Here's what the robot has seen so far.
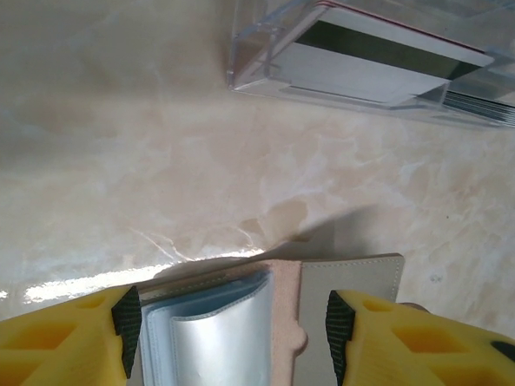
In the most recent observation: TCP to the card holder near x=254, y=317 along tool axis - 0.059 m
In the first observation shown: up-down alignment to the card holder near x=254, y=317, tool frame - down: 0.071 m
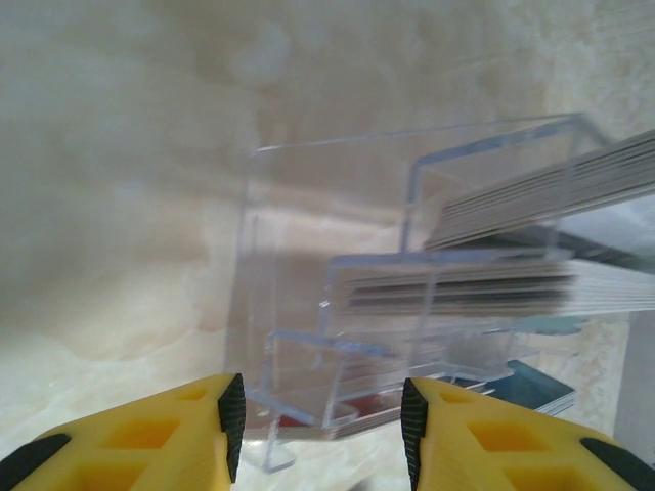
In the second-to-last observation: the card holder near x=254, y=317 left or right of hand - right
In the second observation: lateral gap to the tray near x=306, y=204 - left: 0.007 m
